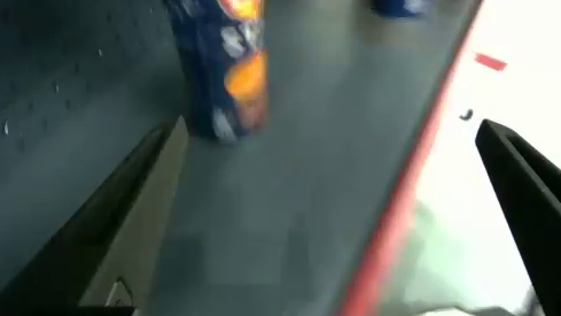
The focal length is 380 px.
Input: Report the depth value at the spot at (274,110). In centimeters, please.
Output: 36.7 cm
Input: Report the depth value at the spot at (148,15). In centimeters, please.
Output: 38.7 cm
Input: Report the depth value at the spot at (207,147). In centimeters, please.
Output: 34.5 cm
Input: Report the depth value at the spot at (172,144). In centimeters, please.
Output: 11.7 cm
